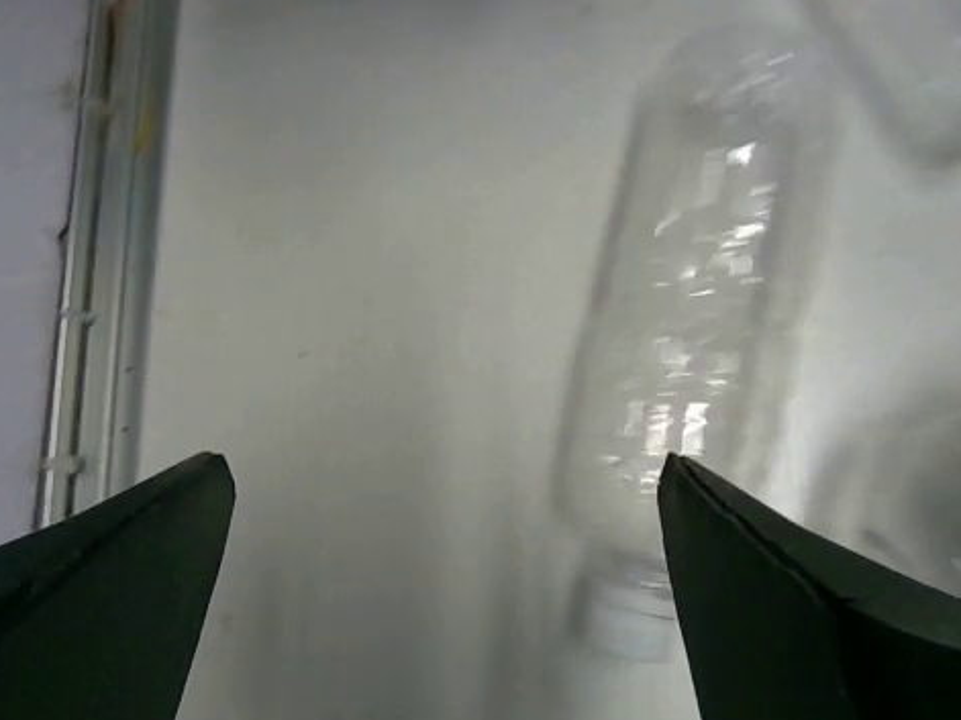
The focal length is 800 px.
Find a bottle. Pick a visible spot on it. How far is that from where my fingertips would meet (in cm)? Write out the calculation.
Where the fingertips would meet: at (444, 476), depth ≈ 14.9 cm
Bottle: at (702, 282), depth ≈ 30.3 cm
Ahead = object depth − fingertip depth = 30.3 − 14.9 = 15.4 cm
Right of the fingertips ≈ 9.2 cm
Down from the fingertips ≈ -5.6 cm
Distance = √(ahead² + right² + down²) = √(15.4² + 9.2² + (-5.6)²) = 18.8 cm
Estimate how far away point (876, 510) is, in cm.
28.4
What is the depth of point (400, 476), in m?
0.31
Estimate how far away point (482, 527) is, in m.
0.30
